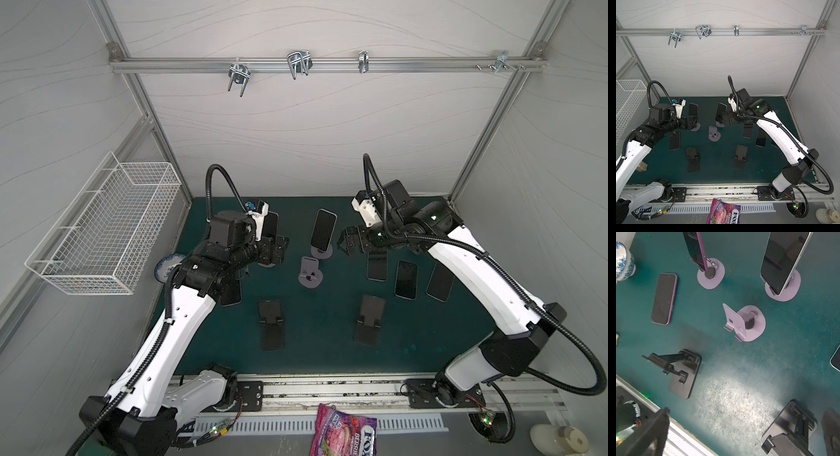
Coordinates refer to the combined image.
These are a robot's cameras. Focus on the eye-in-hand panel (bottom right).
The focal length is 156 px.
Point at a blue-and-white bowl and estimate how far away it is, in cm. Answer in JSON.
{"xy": [616, 260], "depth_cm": 52.9}
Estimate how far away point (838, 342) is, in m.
0.340
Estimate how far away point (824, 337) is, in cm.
35.0
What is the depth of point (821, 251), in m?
0.374
